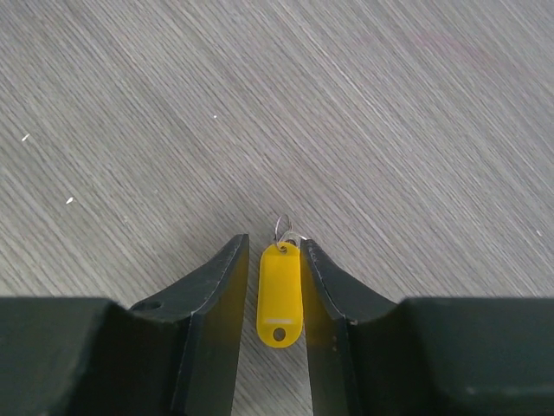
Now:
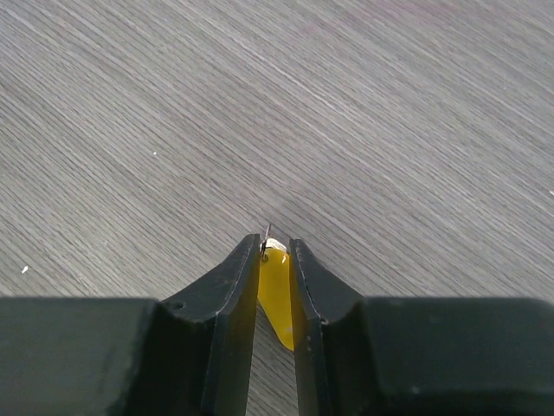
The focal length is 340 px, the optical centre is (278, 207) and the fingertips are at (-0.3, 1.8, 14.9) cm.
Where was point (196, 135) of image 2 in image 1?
[256, 109]
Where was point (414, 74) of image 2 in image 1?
[449, 104]
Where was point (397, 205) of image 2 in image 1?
[419, 215]
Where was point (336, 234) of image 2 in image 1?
[366, 229]
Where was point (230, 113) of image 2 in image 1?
[290, 97]
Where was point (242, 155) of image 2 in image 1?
[296, 139]
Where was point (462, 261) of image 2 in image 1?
[463, 274]
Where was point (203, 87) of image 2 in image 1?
[269, 66]
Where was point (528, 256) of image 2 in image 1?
[513, 280]
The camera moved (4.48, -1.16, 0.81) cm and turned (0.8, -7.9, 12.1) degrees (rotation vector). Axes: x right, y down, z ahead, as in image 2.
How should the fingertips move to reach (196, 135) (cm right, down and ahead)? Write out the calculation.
Same point in image 1: (256, 109)
Lens distortion: small
Corrected for the turn = (256, 109) rotated by (-0.8, 7.9, -12.1) degrees = (283, 116)
Disparity in x = 283 - 196 = 87 px
Pixels from centre = 283 - 278 = 5 px
Depth = (focal length * move right - pixels from centre * move ahead) / disparity = (340 * 4.48 - 5 * 0.81) / 87 = (1523.2 - 4.05) / 87 = 1519.15 / 87 = 17.5 cm
Right of the camera = (x - centre x) * depth / focal length = (196 - 278) * 17.5 / 340 = -4.2 cm
Down from the camera = (y - centre y) * depth / focal length = (135 - 207) * 17.5 / 340 = -3.7 cm
Offset = (right, down, depth) - fingertips = (-4.2, -3.7, 17.5) - (-0.3, 1.8, 14.9) = (-3.9, -5.5, 2.6) cm
Would the fingertips close on that exact spot? no
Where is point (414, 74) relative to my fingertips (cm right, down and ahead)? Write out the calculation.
Same point in image 1: (449, 104)
Lens distortion: small
Corrected for the turn = (449, 104) rotated by (-0.8, 7.9, -12.1) degrees = (483, 60)
Disparity in x = 483 - 414 = 69 px
Pixels from centre = 483 - 278 = 205 px
Depth = (focal length * move right - pixels from centre * move ahead) / disparity = (340 * 4.48 - 205 * 0.81) / 69 = (1523.2 - 166.05) / 69 = 1357.15 / 69 = 19.7 cm
Right of the camera = (x - centre x) * depth / focal length = (414 - 278) * 19.7 / 340 = 7.9 cm
Down from the camera = (y - centre y) * depth / focal length = (74 - 207) * 19.7 / 340 = -7.7 cm
Offset = (right, down, depth) - fingertips = (7.9, -7.7, 19.7) - (-0.3, 1.8, 14.9) = (8.2, -9.5, 4.8) cm
Would the fingertips close on that exact spot? no
